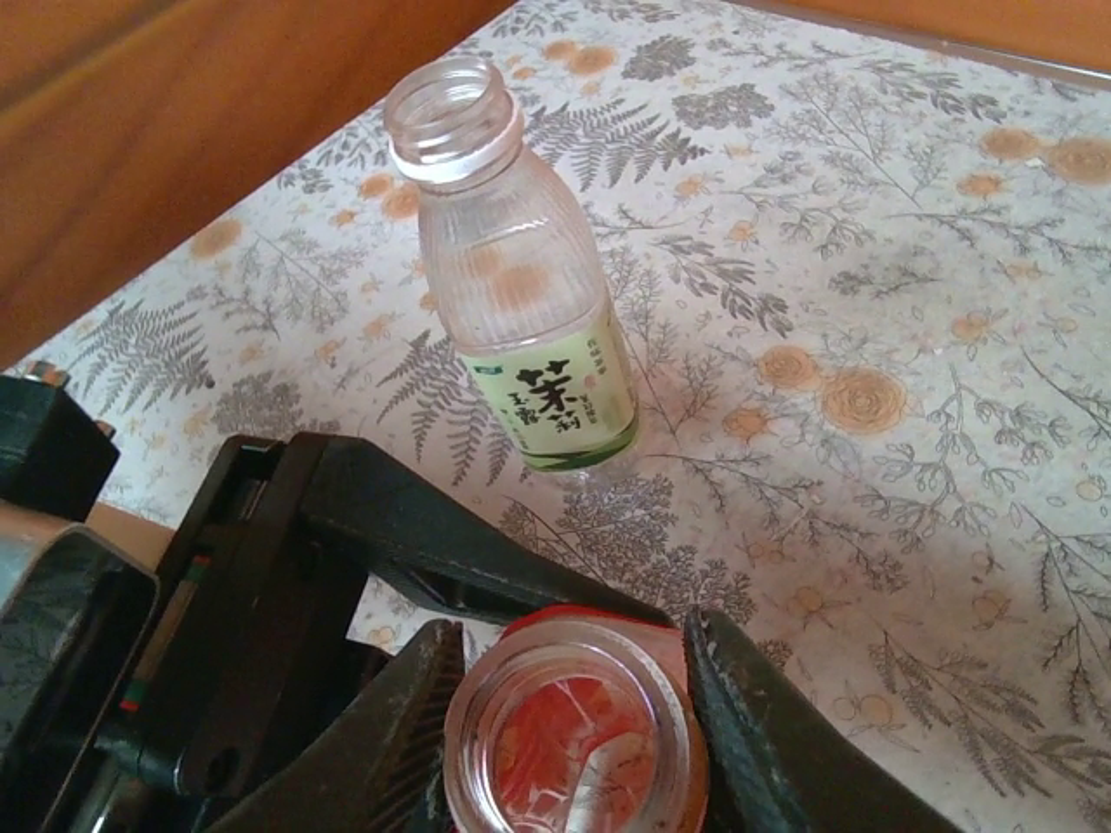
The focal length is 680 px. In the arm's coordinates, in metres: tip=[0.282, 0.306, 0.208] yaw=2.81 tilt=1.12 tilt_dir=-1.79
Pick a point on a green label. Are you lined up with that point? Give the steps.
Green label: at (561, 394)
Where the gripper would land if lowered straight down: (572, 649)
Offset right in the image ≈ -0.027 m
Offset up in the image ≈ 0.134 m
Image right, in the arm's axes = (cos(yaw), sin(yaw)) = (cos(2.81), sin(2.81)) = (-0.946, 0.326)
Image up, in the arm's axes = (-sin(yaw), cos(yaw)) = (-0.326, -0.946)
Move = offset right × image right + offset up × image up = -0.027 × (-0.946, 0.326) + 0.134 × (-0.326, -0.946) = (-0.018, -0.136) m
Target = tip + move = (0.282, 0.306) + (-0.018, -0.136) = (0.264, 0.170) m
Distance to move = √((-0.018)² + (-0.136)²) = 0.137 m
Lined up (within 0.02 m)? 0.137 ≥ 0.02, so no
